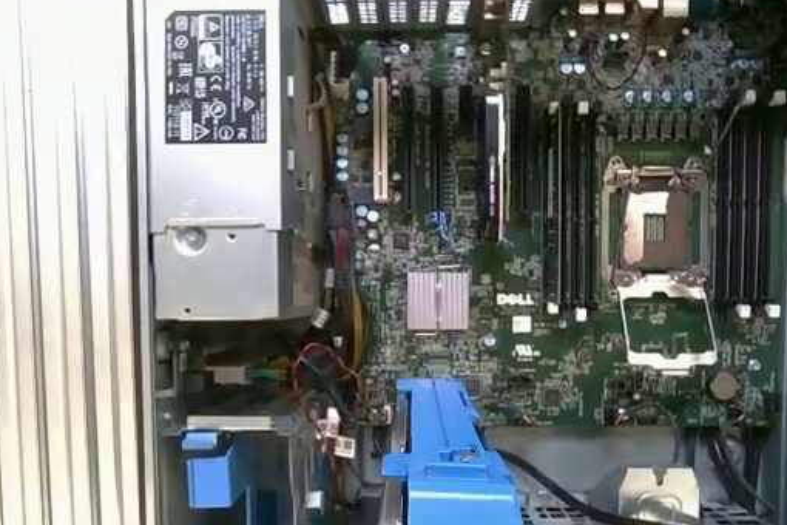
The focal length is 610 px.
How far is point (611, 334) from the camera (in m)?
0.45
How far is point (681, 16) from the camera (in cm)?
40.8
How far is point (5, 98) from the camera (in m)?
0.47
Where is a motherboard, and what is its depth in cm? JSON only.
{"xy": [568, 216], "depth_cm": 43.8}
